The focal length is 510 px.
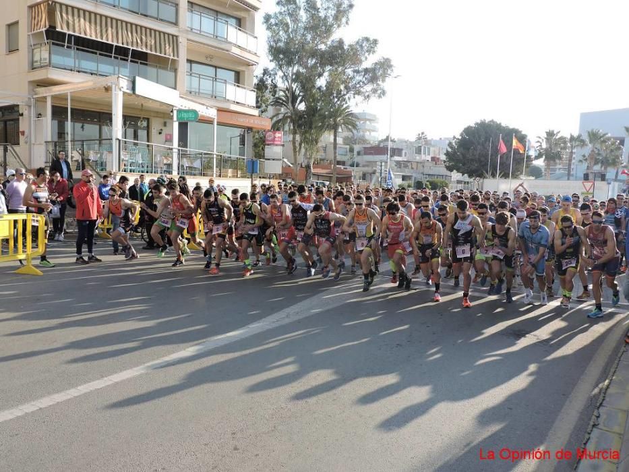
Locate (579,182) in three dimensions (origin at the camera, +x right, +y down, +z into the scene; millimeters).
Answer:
(17766, -3594, 34312)

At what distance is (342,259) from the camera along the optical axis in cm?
1138

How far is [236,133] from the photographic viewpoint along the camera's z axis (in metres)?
31.3

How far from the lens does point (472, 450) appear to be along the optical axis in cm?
380

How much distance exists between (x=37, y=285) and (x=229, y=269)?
3811mm

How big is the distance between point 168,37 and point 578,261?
904 inches

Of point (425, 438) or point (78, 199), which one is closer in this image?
point (425, 438)

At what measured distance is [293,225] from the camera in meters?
10.8

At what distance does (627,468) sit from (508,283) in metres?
5.55

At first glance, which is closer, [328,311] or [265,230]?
[328,311]

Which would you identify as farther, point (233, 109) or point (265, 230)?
point (233, 109)

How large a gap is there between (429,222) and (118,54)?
68.2 feet

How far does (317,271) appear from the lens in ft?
37.3

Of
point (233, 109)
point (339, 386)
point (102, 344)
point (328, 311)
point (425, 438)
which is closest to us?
point (425, 438)

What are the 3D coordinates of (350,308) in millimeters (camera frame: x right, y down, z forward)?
(565, 1145, 8086)

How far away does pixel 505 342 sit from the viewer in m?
6.55

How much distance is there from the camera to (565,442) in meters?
4.02

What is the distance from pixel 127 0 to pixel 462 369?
24.1 m

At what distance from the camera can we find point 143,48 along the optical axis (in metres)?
24.2

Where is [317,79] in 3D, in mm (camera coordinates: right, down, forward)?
(244, -11294, 37031)

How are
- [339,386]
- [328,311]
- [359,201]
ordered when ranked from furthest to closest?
[359,201]
[328,311]
[339,386]

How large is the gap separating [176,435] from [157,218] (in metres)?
8.81

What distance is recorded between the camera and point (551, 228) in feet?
33.2
